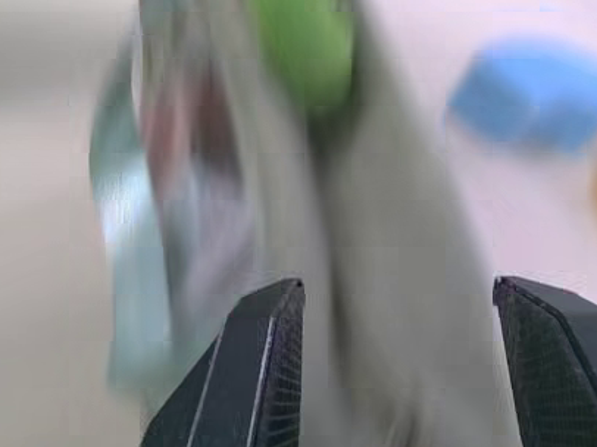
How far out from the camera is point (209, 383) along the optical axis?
67 millimetres

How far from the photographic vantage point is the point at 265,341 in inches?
2.85

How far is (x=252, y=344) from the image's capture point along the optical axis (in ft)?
0.236

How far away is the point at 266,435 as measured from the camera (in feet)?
0.206

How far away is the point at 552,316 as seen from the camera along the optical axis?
0.242 ft

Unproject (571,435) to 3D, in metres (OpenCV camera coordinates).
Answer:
(0.032, 0.025, 0.064)

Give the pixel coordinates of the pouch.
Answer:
(397, 299)

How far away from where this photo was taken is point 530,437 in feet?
0.254

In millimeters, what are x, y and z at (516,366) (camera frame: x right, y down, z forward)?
(34, 22, 86)

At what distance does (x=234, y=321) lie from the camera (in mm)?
77

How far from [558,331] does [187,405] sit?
4.6 centimetres

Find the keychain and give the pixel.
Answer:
[299,5]

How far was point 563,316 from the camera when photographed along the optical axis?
0.073 metres
